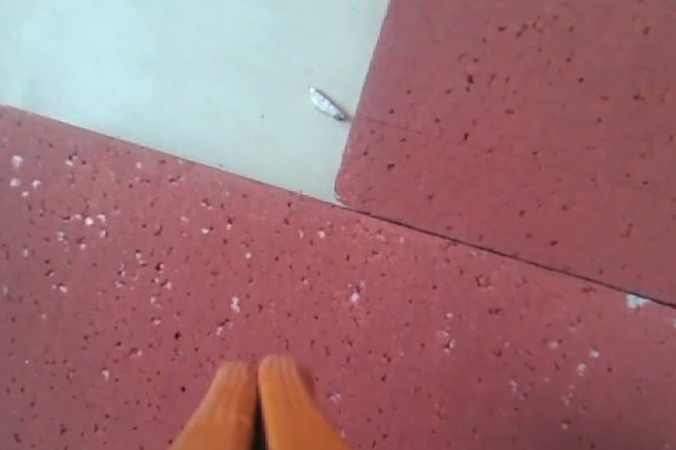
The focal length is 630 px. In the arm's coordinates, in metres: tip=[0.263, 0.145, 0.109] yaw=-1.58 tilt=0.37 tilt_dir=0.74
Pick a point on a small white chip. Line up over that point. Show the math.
Small white chip: at (329, 103)
Spot straight below the gripper: (318, 327)
Offset right in the picture ≈ -0.007 m
Offset up in the picture ≈ 0.072 m
Picture right, in the arm's axes = (cos(yaw), sin(yaw)) = (cos(-1.58), sin(-1.58)) = (-0.009, -1.000)
Picture up, in the arm's axes = (-sin(yaw), cos(yaw)) = (1.000, -0.009)
Move = offset right · picture right + offset up · picture up = -0.007 · (-0.009, -1.000) + 0.072 · (1.000, -0.009) = (0.072, 0.006) m
Goal = tip + move = (0.263, 0.145) + (0.072, 0.006) = (0.335, 0.151) m
Distance to move = √(0.072² + 0.006²) = 0.072 m
Lined up to begin with (within 0.02 m)? 0.072 ≥ 0.02, so no
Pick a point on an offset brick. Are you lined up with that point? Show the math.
Offset brick: at (535, 113)
Spot straight below the gripper: (318, 327)
Offset right in the picture ≈ 0.057 m
Offset up in the picture ≈ 0.064 m
Picture right, in the arm's axes = (cos(yaw), sin(yaw)) = (cos(-1.58), sin(-1.58)) = (-0.009, -1.000)
Picture up, in the arm's axes = (-sin(yaw), cos(yaw)) = (1.000, -0.009)
Move = offset right · picture right + offset up · picture up = 0.057 · (-0.009, -1.000) + 0.064 · (1.000, -0.009) = (0.063, -0.058) m
Goal = tip + move = (0.263, 0.145) + (0.063, -0.058) = (0.326, 0.087) m
Distance to move = √(0.063² + (-0.058)²) = 0.086 m
Lined up (within 0.02 m)? 0.086 ≥ 0.02, so no
